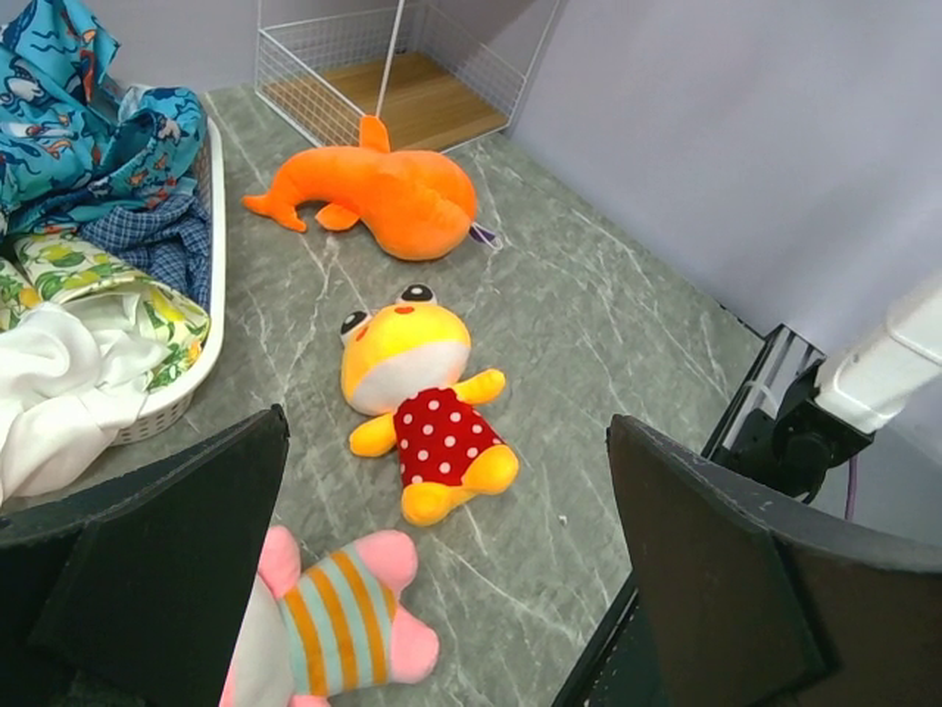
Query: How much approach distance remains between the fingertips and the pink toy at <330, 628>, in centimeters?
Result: 0.9
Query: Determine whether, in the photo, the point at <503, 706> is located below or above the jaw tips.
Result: below
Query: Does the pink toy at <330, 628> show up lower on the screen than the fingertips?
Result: yes
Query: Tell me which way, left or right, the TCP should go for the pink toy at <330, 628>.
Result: left
